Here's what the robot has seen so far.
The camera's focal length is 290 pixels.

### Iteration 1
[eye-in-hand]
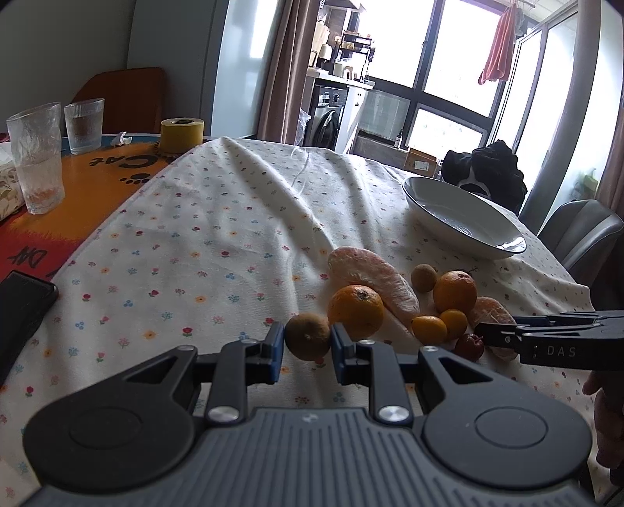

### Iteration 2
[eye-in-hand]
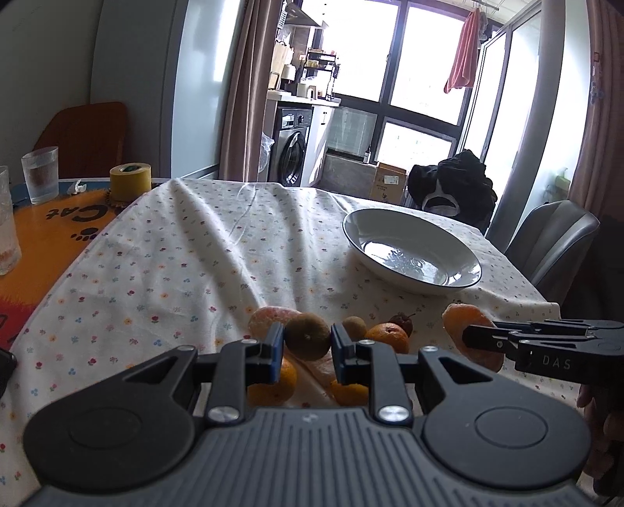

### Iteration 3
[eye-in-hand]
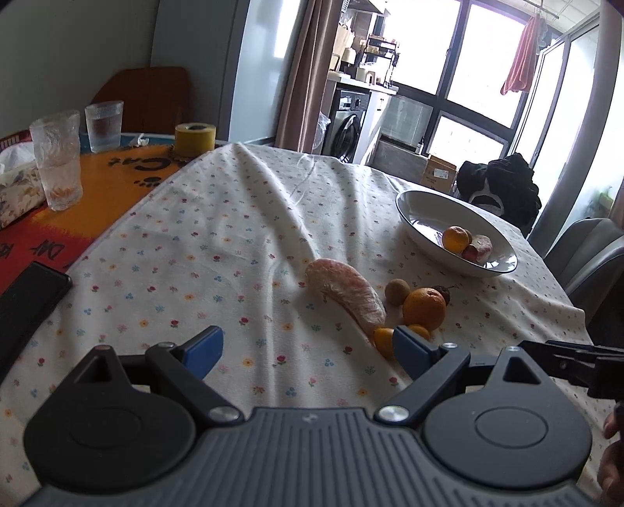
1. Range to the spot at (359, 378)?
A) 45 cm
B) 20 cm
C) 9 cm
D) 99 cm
B) 20 cm
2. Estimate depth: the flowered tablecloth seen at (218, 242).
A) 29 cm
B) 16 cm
A) 29 cm
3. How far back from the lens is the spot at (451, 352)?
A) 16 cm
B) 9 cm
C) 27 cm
B) 9 cm
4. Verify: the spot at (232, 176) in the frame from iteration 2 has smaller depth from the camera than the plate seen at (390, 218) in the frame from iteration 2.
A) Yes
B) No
B) No
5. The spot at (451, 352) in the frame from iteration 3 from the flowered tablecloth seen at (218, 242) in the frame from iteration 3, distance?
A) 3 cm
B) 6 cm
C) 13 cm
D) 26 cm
D) 26 cm
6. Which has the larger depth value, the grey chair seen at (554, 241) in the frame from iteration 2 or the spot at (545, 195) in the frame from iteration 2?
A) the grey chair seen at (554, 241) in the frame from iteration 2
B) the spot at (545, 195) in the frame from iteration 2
B) the spot at (545, 195) in the frame from iteration 2
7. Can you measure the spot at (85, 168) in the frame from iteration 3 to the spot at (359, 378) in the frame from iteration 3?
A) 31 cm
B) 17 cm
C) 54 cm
C) 54 cm
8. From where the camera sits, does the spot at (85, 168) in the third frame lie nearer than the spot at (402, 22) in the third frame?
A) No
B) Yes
B) Yes
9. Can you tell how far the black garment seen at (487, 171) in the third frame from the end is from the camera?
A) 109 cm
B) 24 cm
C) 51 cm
A) 109 cm
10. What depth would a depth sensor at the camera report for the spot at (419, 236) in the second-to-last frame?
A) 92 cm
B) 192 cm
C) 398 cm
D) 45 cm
D) 45 cm
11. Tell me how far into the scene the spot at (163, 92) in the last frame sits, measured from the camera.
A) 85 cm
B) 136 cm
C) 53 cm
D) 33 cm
A) 85 cm
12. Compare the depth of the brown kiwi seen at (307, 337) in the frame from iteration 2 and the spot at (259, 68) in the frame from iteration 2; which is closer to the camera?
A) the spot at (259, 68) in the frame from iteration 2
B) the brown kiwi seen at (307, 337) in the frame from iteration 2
B) the brown kiwi seen at (307, 337) in the frame from iteration 2
